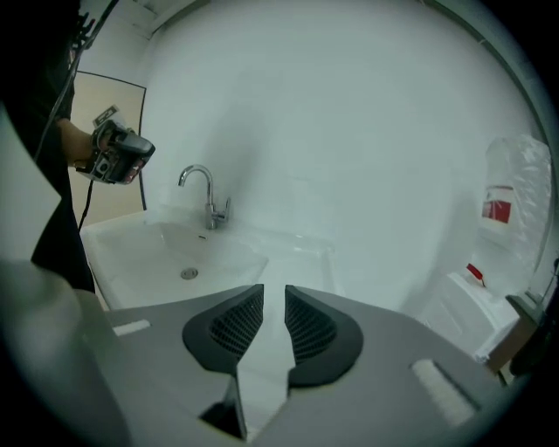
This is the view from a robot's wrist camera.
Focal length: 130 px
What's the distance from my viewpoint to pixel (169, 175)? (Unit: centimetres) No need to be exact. Approx. 64 centimetres.
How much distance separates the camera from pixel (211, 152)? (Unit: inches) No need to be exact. Approx. 21 inches.
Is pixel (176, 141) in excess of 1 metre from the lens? No.
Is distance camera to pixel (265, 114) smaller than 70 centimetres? Yes.
